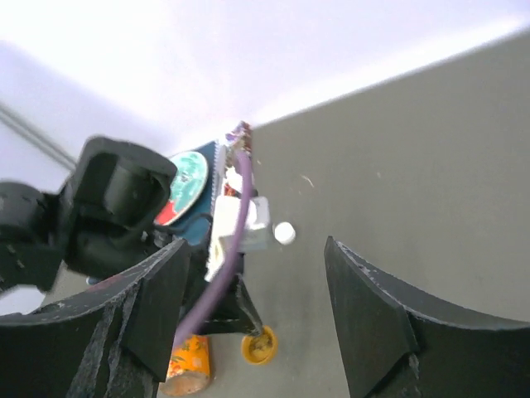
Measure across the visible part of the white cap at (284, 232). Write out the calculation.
Real size: about 3.5 cm
Endpoints: (284, 222), (284, 245)
Apparent size = 245 - 222 = 23 px
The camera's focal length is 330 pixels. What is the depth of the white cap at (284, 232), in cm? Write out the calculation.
Depth = focal length * real size / apparent size = 330 * 3.5 / 23 = 50.2 cm
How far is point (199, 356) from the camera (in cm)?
40.9
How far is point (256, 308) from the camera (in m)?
0.459
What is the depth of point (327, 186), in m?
0.527
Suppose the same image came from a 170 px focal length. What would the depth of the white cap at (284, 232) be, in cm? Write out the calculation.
Depth = focal length * real size / apparent size = 170 * 3.5 / 23 = 25.9 cm
